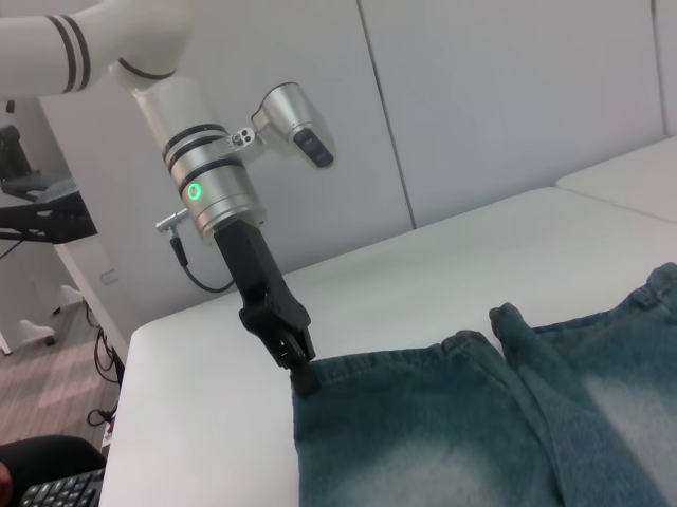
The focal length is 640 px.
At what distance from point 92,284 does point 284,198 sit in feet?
3.29

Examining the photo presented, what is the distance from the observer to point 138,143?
2.551 feet

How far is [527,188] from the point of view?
907mm

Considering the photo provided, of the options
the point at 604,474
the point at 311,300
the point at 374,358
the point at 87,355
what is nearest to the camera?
the point at 604,474

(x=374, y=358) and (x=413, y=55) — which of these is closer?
(x=374, y=358)

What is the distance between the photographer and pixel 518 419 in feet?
1.36

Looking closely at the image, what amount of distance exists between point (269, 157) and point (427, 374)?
0.42 m

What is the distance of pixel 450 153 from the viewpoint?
2.846 feet

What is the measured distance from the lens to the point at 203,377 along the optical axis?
63.5 centimetres

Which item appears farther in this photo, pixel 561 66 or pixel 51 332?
pixel 51 332

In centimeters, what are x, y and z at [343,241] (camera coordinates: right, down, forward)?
(-0.3, -1.8, 87.4)

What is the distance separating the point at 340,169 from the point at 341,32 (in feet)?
0.56

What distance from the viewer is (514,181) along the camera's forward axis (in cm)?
90.0

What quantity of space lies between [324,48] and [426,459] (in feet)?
1.78

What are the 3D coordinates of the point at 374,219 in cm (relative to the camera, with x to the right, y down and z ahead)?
(4.0, -4.9, 87.4)

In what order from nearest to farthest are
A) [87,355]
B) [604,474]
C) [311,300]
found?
[604,474]
[311,300]
[87,355]

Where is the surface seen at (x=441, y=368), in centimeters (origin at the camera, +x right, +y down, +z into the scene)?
(7.4, 8.7, 49.3)

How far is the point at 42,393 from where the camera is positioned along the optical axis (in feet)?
8.31

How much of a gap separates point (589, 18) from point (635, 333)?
52.9 centimetres

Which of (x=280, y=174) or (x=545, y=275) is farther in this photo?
(x=280, y=174)

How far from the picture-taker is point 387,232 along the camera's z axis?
2.899 ft

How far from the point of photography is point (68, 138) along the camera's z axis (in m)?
0.76

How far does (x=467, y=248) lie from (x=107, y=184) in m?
0.44
